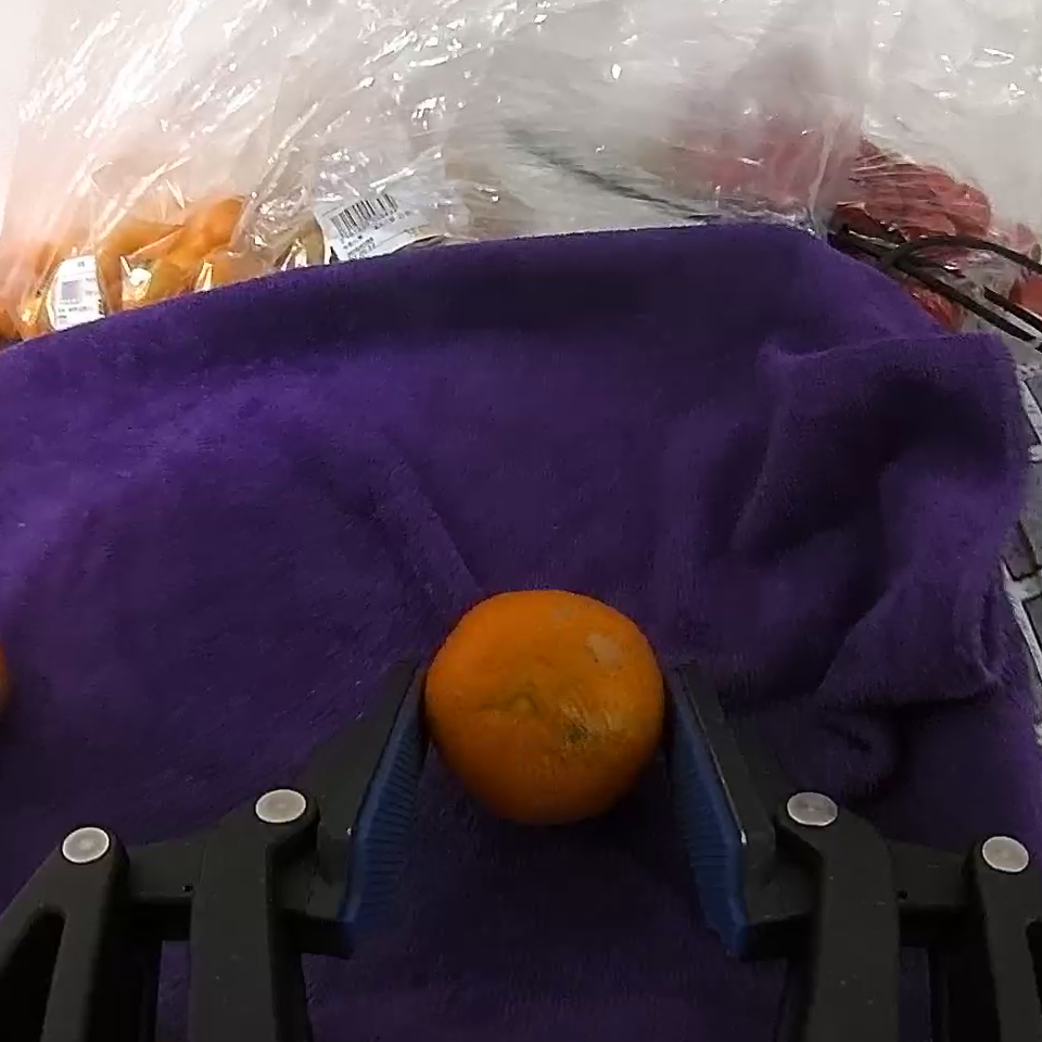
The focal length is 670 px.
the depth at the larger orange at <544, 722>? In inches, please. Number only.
3.6
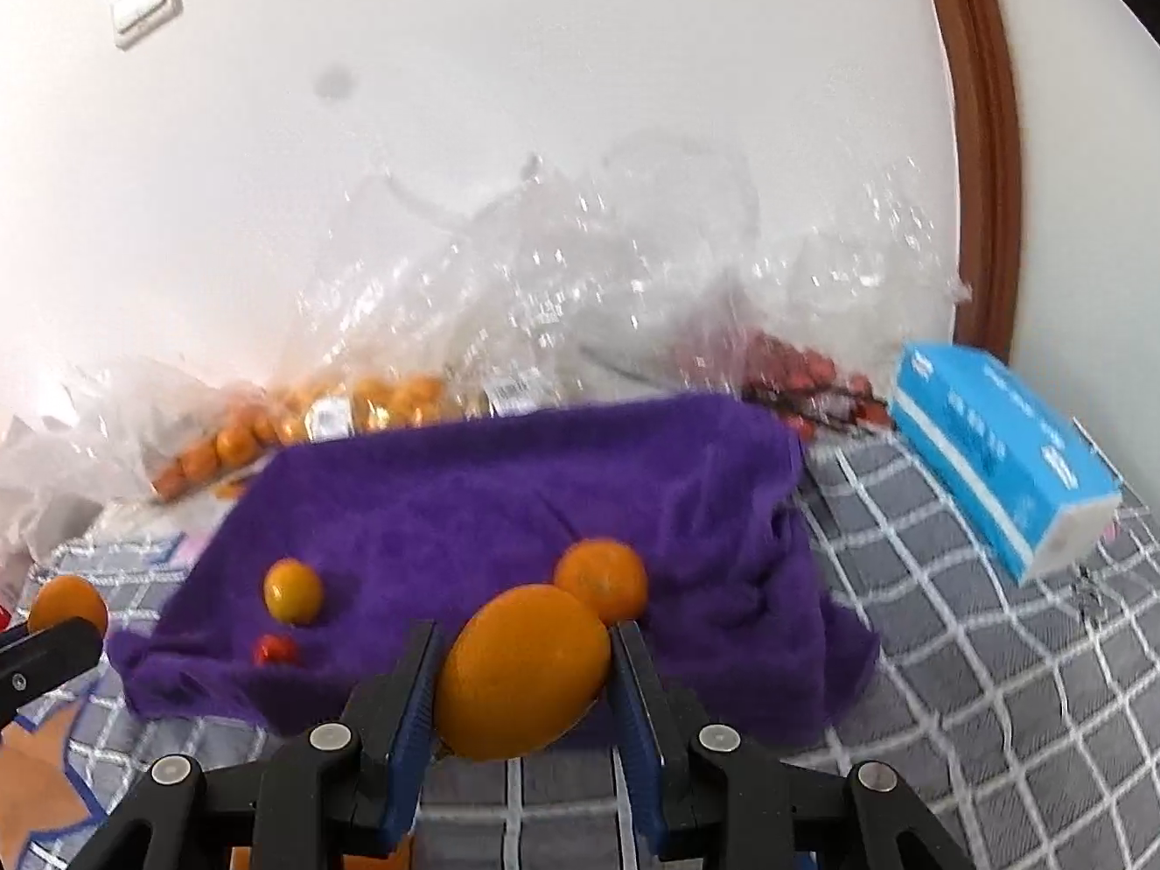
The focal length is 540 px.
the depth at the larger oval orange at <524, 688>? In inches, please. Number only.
3.8
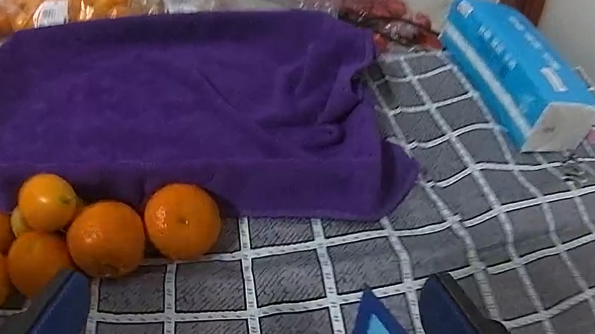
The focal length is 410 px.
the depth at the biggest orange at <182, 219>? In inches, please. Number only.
8.1
